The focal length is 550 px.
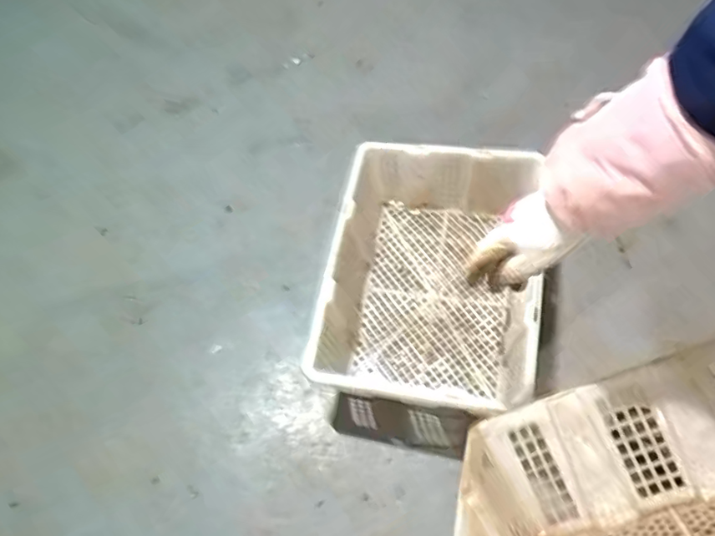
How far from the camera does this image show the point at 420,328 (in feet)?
3.498

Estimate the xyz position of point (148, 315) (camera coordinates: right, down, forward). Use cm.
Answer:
(-43.0, 9.7, 112.6)

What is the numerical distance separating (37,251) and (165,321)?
1.299ft

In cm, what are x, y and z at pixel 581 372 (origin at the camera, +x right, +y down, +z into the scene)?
(42.9, 20.0, 104.8)

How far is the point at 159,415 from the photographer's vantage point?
103.3 cm

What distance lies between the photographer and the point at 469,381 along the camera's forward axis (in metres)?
1.006

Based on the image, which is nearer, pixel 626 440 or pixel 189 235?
pixel 626 440

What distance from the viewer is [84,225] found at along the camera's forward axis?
1285 mm

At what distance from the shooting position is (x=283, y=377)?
1066mm

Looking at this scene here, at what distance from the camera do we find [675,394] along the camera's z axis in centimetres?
62.7

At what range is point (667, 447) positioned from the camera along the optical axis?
0.634m

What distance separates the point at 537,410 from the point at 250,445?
1.827ft

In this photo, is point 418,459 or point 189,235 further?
point 189,235

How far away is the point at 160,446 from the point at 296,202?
1.953 ft

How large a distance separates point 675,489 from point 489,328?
17.95 inches

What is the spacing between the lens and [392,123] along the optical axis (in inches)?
59.60

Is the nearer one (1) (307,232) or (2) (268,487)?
(2) (268,487)

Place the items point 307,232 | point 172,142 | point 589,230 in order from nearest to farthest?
point 589,230 < point 307,232 < point 172,142

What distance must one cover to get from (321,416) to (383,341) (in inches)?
7.20

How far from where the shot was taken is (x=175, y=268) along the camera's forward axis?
119.7 cm

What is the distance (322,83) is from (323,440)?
973mm

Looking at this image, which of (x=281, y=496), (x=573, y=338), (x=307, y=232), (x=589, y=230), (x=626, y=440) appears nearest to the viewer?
(x=589, y=230)

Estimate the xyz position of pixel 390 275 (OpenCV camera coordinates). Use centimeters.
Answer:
(6.8, 1.5, 112.6)
